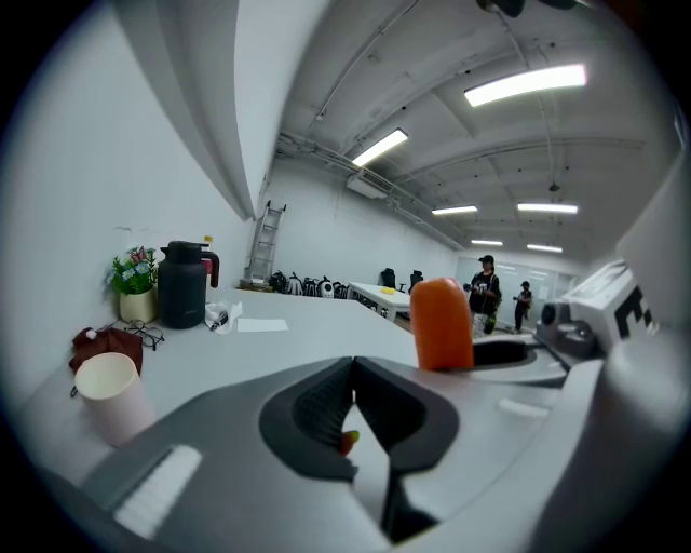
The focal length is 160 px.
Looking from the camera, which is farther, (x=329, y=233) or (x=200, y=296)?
(x=329, y=233)

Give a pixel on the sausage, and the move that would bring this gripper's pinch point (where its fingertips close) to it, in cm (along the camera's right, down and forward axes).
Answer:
(442,324), offset (5.7, -2.1, -0.9)

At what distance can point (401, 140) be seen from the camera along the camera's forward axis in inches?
57.33

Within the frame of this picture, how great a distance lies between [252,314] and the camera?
46.2cm

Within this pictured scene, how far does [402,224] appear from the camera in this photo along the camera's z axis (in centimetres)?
383.4

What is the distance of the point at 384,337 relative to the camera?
1.713 feet

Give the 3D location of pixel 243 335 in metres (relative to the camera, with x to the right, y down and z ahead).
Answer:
(-0.256, 0.144, 0.350)

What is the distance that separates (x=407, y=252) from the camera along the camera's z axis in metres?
4.025

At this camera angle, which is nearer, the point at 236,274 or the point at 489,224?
the point at 236,274

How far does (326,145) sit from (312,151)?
0.816ft

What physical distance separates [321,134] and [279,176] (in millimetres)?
996

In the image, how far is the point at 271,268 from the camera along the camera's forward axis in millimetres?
2548

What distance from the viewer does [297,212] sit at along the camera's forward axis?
2.658 m

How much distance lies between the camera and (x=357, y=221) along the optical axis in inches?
128.00

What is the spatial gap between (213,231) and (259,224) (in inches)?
70.94

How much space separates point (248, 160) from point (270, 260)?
1.945 m

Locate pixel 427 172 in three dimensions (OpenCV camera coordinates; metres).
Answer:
(1.409, -1.852, 2.417)
